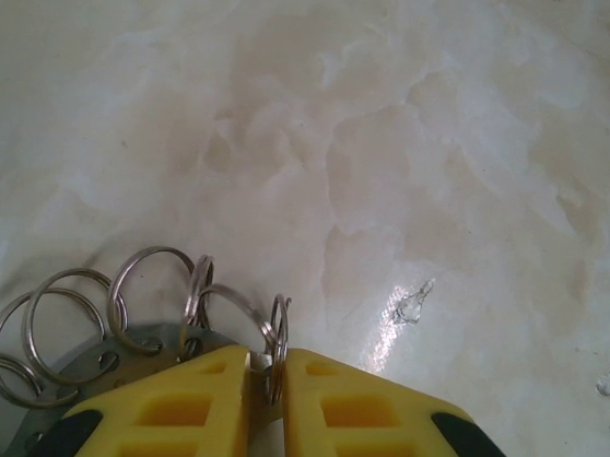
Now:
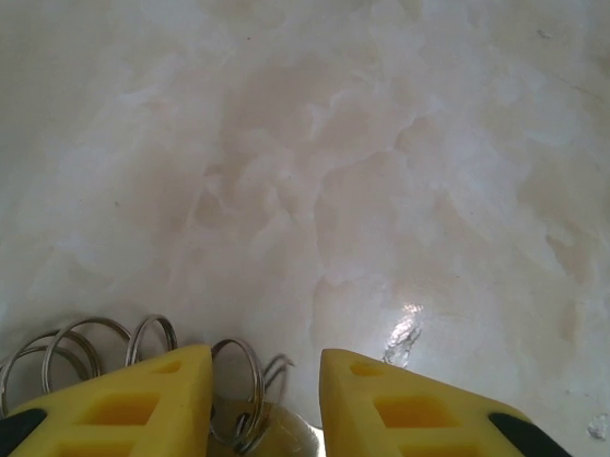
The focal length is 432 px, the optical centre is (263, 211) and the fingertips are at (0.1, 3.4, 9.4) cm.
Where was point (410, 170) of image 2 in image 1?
[422, 124]
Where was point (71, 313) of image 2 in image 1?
[77, 253]
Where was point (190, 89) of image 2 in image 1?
[199, 31]
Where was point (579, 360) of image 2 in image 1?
[588, 318]
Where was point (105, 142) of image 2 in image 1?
[111, 81]
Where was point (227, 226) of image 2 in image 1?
[238, 171]
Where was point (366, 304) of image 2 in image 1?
[379, 255]
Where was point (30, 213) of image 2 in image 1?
[32, 149]
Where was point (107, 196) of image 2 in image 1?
[113, 135]
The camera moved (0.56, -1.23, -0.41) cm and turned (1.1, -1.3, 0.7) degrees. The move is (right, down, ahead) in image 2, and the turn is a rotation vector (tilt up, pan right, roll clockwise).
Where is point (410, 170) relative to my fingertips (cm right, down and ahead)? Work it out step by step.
Match in image 1: (422, 124)
Lens distortion: small
With the camera's turn undone = (422, 124) rotated by (-1.1, 1.3, -0.7) degrees = (432, 130)
Shift in y = 130 - 170 = -40 px
Pixels from centre = 130 - 211 = -81 px
Depth = (focal length * move down - pixels from centre * move ahead) / shift = (432 * (-1.23) - (-81) * (-0.41)) / (-40) = (-531.36 - 33.21) / (-40) = -564.57 / (-40) = 14.1 cm
Right of the camera = (x - centre x) * depth / focal length = (410 - 263) * 14.1 / 432 = 4.8 cm
Down from the camera = (y - centre y) * depth / focal length = (170 - 211) * 14.1 / 432 = -1.3 cm
From the fingertips = (right, down, depth) - fingertips = (4.8, -1.3, 14.1) - (0.1, 3.4, 9.4) = (4.7, -4.7, 4.7) cm
Between the fingers? no
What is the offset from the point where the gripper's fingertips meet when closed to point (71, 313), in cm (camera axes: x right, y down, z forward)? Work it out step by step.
Match in image 1: (77, 253)
Lens distortion: small
With the camera's turn undone = (77, 253) rotated by (-1.1, 1.3, -0.7) degrees = (89, 263)
Shift in y = 263 - 313 = -50 px
Pixels from centre = 263 - 211 = 52 px
Depth = (focal length * move down - pixels from centre * move ahead) / shift = (432 * (-1.23) - 52 * (-0.41)) / (-50) = (-531.36 - (-21.32)) / (-50) = -510.04 / (-50) = 10.2 cm
Right of the camera = (x - centre x) * depth / focal length = (71 - 263) * 10.2 / 432 = -4.5 cm
Down from the camera = (y - centre y) * depth / focal length = (313 - 211) * 10.2 / 432 = 2.4 cm
From the fingertips = (right, down, depth) - fingertips = (-4.5, 2.4, 10.2) - (0.1, 3.4, 9.4) = (-4.6, -1.0, 0.8) cm
Between the fingers? maybe
